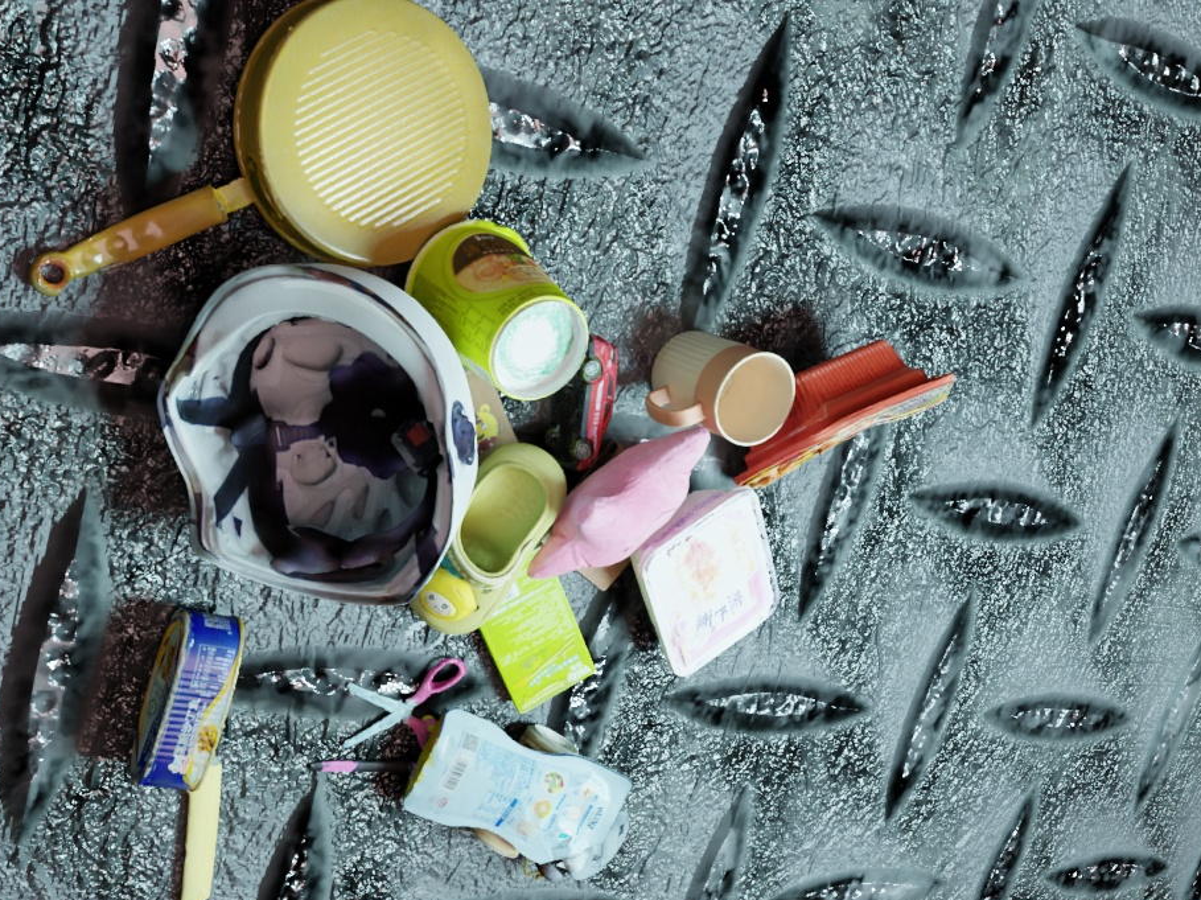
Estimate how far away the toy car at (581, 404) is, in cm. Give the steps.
Edge pixels: (608, 340), (567, 467)
Real size across the line of sight ≈ 11.5 cm
Apparent size = sqrt((608 - 567)^2 + (467 - 340)^2) = 133 px
Focal length ≈ 1210 px
Distance = focal length * real size / apparent size = 1210 * 11.5 / 133 = 104.6 cm
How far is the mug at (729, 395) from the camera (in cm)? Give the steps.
Edge pixels: (652, 367), (791, 407)
Real size across the line of sight ≈ 12.9 cm
Apparent size = sqrt((791 - 652)^2 + (407 - 367)^2) = 145 px
Distance = focal length * real size / apparent size = 1210 * 12.9 / 145 = 107.6 cm
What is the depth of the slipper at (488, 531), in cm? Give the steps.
Edge pixels: (539, 447), (445, 634)
Real size across the line of sight ≈ 17.2 cm
Apparent size = sqrt((539 - 445)^2 + (634 - 447)^2) = 209 px
Distance = focal length * real size / apparent size = 1210 * 17.2 / 209 = 99.6 cm
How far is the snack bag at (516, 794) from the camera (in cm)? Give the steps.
Edge pixels: (418, 759), (622, 840)
Real size across the line of sight ≈ 20.0 cm
Apparent size = sqrt((622 - 418)^2 + (840 - 759)^2) = 219 px
Distance = focal length * real size / apparent size = 1210 * 20.0 / 219 = 110.5 cm
